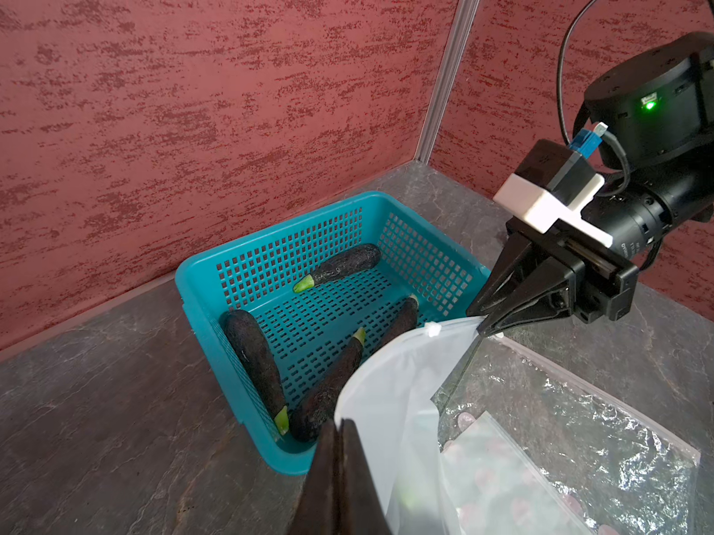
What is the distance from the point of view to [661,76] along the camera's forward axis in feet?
0.700

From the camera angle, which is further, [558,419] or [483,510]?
[558,419]

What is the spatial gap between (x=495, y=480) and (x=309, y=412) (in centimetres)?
22.3

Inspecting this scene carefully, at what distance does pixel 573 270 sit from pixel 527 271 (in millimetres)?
42

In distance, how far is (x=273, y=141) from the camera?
49.6cm

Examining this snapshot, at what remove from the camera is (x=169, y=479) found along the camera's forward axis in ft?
0.965

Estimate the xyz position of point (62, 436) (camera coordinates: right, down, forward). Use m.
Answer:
(-0.314, 0.168, 0.300)

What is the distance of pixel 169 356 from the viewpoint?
37.7 centimetres

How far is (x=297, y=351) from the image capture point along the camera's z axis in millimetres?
410

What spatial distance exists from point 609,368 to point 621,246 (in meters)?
0.332

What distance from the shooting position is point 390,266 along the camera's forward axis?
536 mm

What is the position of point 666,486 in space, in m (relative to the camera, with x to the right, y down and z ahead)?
(0.361, 0.240, 0.377)

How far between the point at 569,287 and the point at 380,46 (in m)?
0.525

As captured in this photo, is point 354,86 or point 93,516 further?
point 354,86

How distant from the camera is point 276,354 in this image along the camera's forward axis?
401 mm

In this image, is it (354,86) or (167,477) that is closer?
(167,477)

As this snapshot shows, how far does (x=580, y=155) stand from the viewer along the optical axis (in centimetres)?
18.5

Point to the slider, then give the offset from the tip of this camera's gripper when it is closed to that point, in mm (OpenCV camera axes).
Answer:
(430, 330), offset (50, -14, 93)
